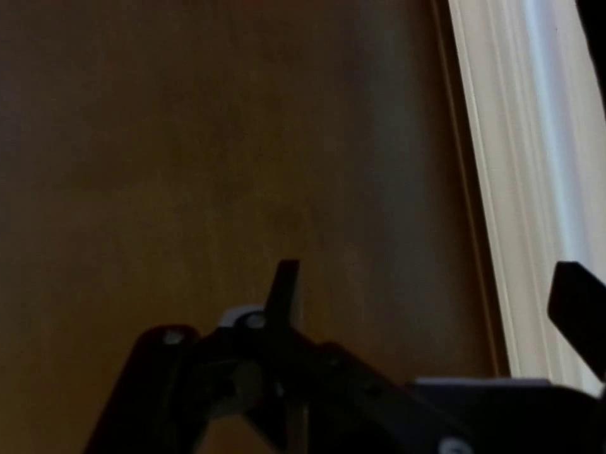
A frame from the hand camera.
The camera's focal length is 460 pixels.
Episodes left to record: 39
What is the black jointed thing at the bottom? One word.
Gripper
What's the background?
The background is a smooth, dark brown surface that looks like wood.
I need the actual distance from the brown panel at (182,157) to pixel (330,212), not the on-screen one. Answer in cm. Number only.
12.2
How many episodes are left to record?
There are 39 episodes left to record.
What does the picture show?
A dark gripper is in front of a brown, wood-like panel with a pale ridged trim along its right side.
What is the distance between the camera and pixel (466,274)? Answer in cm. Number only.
41.5
